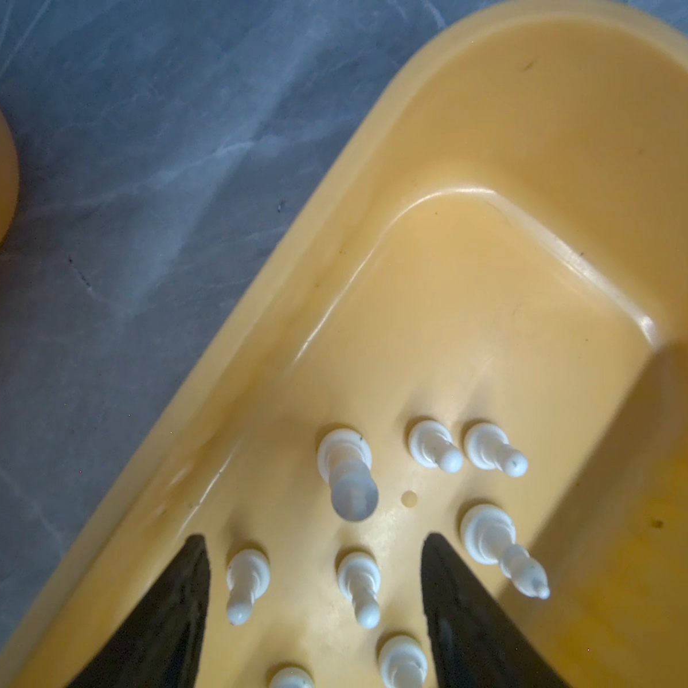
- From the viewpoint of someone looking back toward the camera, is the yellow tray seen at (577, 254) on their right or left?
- Left
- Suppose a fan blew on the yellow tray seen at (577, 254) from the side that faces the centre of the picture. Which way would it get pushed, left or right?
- Right
